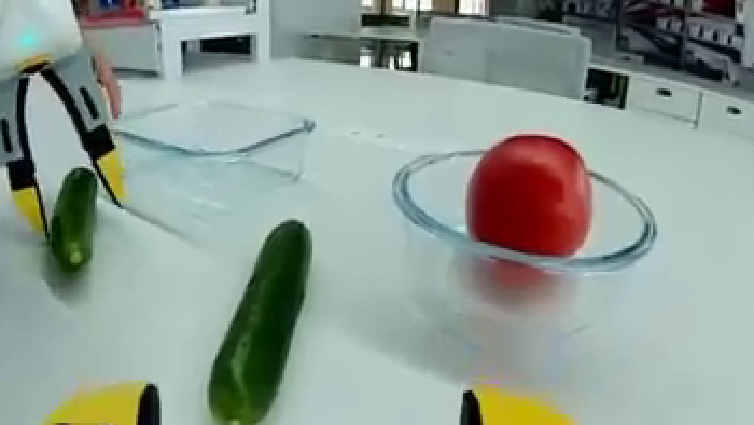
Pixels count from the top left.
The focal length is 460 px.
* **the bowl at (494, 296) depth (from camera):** 10.4 in
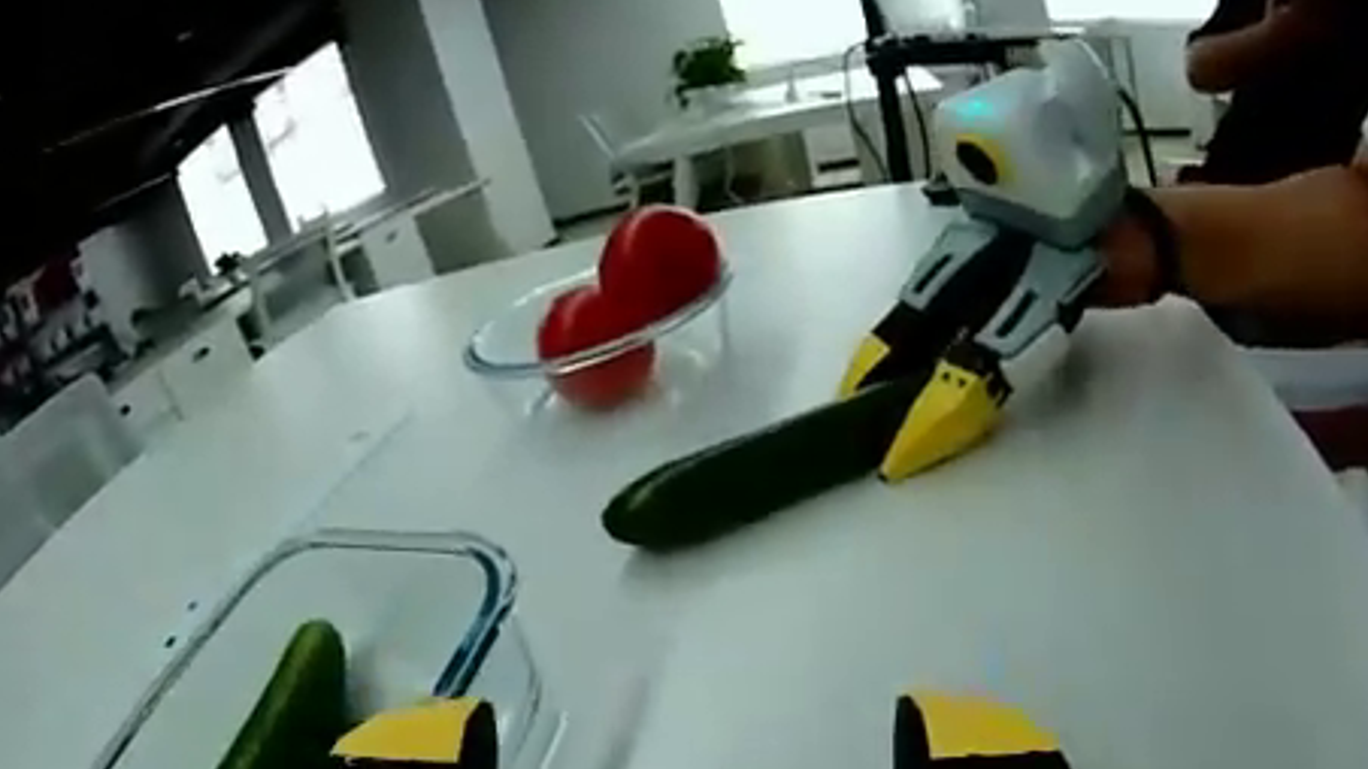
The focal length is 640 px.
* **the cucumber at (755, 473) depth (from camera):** 10.1 in
